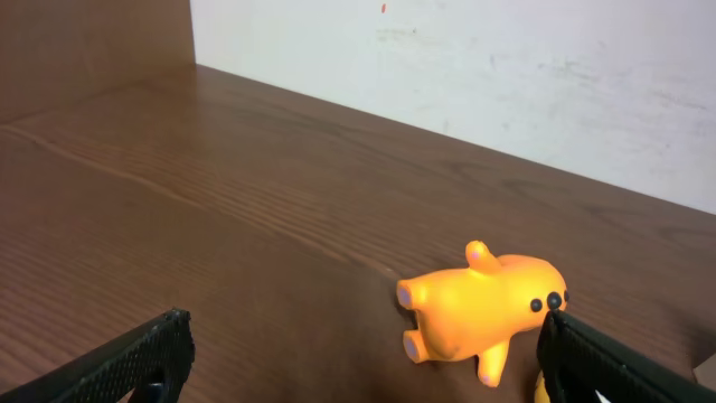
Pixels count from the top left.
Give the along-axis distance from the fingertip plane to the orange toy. 5 inches
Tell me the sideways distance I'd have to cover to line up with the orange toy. right by 3 inches
